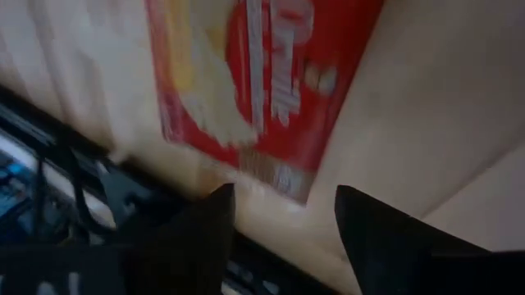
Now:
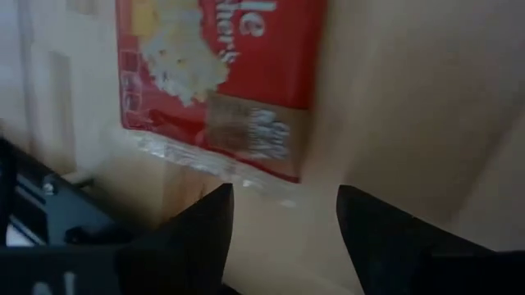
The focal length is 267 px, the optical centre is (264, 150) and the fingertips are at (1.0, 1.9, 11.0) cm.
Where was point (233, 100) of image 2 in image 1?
[261, 155]
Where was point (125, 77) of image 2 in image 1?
[166, 108]
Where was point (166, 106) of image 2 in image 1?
[205, 142]
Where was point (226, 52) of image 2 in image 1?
[257, 125]
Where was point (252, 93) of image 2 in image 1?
[276, 154]
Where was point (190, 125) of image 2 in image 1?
[225, 156]
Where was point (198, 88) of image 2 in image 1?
[233, 139]
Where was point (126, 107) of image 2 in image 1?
[168, 130]
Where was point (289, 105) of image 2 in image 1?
[304, 168]
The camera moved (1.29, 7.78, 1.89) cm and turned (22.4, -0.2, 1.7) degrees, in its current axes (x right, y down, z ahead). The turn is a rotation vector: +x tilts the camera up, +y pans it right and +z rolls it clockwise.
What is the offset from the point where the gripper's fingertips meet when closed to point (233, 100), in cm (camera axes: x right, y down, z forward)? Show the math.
Match in image 1: (261, 155)
Lens distortion: small
With the camera's turn undone = (261, 155) rotated by (-22.4, 0.2, -1.7) degrees = (264, 266)
Parallax in y = 266 - 100 = 166 px
Pixels from centre = 266 - 150 = 116 px
Depth = (focal length · move down - pixels from centre · move ahead) / parallax = (267 · 7.78 - 116 · 1.89) / 166 = (2077.26 - 219.24) / 166 = 1858.02 / 166 = 11.2 cm
Right of the camera = (x - centre x) · depth / focal length = (233 - 264) · 11.2 / 267 = -1.3 cm
Down from the camera = (y - centre y) · depth / focal length = (100 - 150) · 11.2 / 267 = -2.1 cm
Offset = (right, down, depth) - fingertips = (-1.3, -2.1, 11.2) - (1.0, 1.9, 11.0) = (-2.3, -4.0, 0.2) cm
Between the fingers? no
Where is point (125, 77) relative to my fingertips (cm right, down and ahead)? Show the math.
Match in image 1: (166, 108)
Lens distortion: small
With the camera's turn undone = (166, 108) rotated by (-22.4, 0.2, -1.7) degrees = (166, 217)
Parallax in y = 217 - 77 = 140 px
Pixels from centre = 217 - 150 = 67 px
Depth = (focal length · move down - pixels from centre · move ahead) / parallax = (267 · 7.78 - 67 · 1.89) / 140 = (2077.26 - 126.63) / 140 = 1950.63 / 140 = 13.9 cm
Right of the camera = (x - centre x) · depth / focal length = (125 - 264) · 13.9 / 267 = -7.2 cm
Down from the camera = (y - centre y) · depth / focal length = (77 - 150) · 13.9 / 267 = -3.8 cm
Offset = (right, down, depth) - fingertips = (-7.2, -3.8, 13.9) - (1.0, 1.9, 11.0) = (-8.2, -5.7, 2.9) cm
Between the fingers? no
